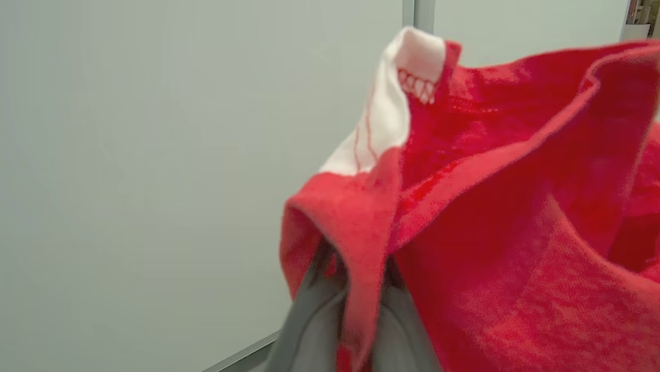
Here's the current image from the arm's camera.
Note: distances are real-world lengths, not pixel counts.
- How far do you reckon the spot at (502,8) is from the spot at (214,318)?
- 89.4 cm
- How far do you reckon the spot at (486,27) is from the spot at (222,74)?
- 61.8 cm
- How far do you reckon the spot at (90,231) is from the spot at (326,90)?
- 41.4 cm
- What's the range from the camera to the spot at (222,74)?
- 54.1 cm
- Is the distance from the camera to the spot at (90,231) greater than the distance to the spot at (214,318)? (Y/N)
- N
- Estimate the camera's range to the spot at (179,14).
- 48.6 cm
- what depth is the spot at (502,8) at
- 85.5 cm
